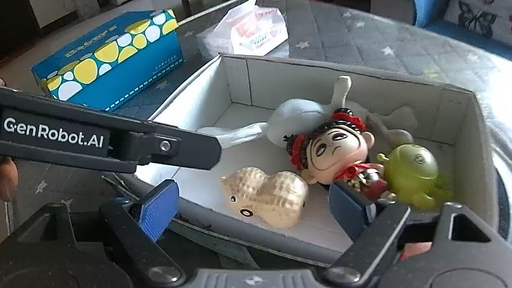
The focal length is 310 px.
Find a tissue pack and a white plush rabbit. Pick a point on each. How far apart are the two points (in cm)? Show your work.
Tissue pack: pixel (254, 31), depth: about 45.7 cm
White plush rabbit: pixel (295, 118), depth: about 27.6 cm
Gap in the image plane: about 13.3 cm
Depth gap = 45.7 - 27.6 = 18.1 cm
Total distance = sqrt(gap in the image plane^2 + depth gap^2) = sqrt(13.3^2 + 18.1^2) = 22.5 cm
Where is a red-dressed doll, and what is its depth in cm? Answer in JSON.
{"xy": [332, 151], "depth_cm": 23.3}
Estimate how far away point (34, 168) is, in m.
0.351
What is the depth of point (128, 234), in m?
0.070
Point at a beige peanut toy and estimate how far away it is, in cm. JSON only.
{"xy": [268, 194], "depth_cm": 22.2}
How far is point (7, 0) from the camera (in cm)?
304.5
